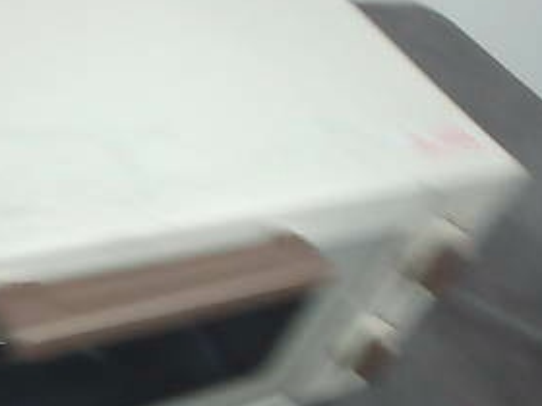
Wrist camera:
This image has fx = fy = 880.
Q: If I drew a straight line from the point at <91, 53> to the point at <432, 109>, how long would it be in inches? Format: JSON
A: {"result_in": 7.0}
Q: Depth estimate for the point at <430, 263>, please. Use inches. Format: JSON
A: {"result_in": 17.6}
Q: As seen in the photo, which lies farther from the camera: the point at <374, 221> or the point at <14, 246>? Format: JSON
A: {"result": "point at <374, 221>"}
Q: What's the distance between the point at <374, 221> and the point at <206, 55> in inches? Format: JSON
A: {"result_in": 4.3}
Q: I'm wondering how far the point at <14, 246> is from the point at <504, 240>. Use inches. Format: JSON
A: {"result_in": 23.8}
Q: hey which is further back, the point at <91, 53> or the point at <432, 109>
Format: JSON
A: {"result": "point at <432, 109>"}
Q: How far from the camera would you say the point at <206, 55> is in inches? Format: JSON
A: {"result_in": 16.2}
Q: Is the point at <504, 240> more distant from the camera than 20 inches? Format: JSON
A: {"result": true}
